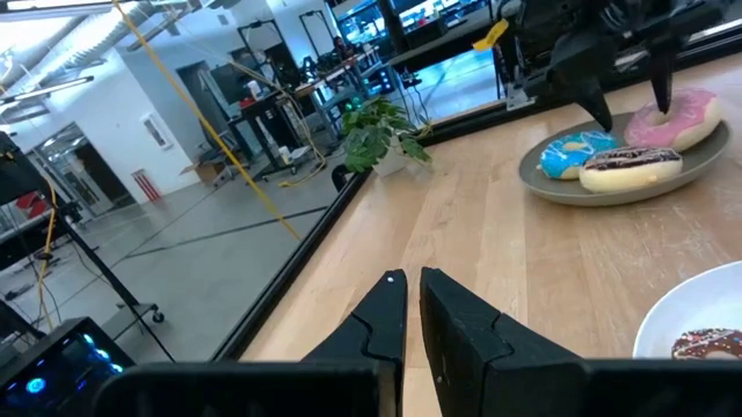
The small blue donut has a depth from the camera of 16.4 inches.
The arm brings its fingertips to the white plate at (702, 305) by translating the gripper 7.6 inches right, 3.1 inches down and 4.0 inches forward.
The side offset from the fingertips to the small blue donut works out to 7.9 inches right.
